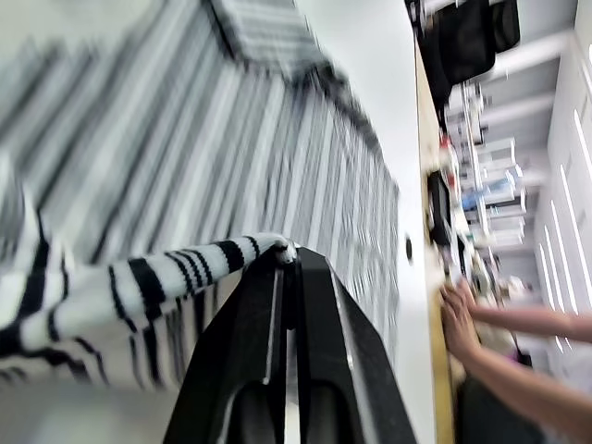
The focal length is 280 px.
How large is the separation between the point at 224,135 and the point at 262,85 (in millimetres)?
60

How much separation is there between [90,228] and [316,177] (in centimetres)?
17.4

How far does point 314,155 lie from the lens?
0.240 meters

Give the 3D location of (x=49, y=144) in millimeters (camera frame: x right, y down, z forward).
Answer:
(-82, -32, 94)

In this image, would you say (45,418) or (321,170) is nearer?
(45,418)

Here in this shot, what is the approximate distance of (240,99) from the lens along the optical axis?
0.174 metres

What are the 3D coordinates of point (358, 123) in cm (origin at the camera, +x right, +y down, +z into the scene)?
(7.6, -13.7, 33.4)

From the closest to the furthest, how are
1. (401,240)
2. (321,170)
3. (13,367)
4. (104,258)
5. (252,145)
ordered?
(13,367) < (104,258) < (252,145) < (321,170) < (401,240)

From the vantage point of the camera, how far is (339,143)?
11.09 inches

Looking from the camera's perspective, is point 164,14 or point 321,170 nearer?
point 164,14

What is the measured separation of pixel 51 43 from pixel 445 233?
735mm

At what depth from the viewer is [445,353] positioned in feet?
2.025

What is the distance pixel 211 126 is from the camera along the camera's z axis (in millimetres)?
153

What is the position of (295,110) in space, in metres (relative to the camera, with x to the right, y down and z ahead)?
(0.001, -0.102, 0.223)

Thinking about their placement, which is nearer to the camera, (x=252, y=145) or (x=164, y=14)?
(x=164, y=14)

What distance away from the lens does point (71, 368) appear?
0.090m

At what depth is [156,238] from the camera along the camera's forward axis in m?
0.117

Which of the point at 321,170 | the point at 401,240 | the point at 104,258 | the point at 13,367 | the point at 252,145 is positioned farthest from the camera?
the point at 401,240

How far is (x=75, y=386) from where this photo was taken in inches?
3.58

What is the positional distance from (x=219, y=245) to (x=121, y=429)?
0.248 feet

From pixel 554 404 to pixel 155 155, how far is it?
33.35 inches

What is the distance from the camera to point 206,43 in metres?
0.158
